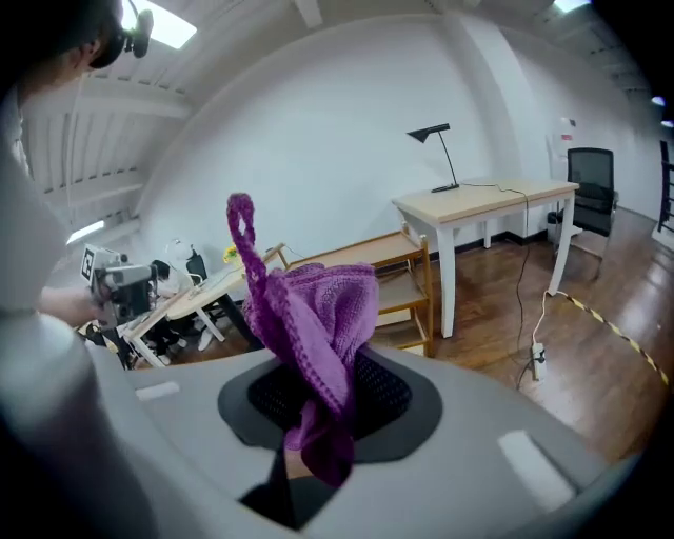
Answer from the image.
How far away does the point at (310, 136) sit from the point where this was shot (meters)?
1.181 meters.
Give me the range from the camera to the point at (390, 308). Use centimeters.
61.6 centimeters.
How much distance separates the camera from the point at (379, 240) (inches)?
28.6 inches.
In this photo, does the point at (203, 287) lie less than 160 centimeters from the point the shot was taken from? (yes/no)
Yes.
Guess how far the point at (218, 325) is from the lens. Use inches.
74.1 inches.
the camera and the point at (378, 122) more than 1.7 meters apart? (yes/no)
No.
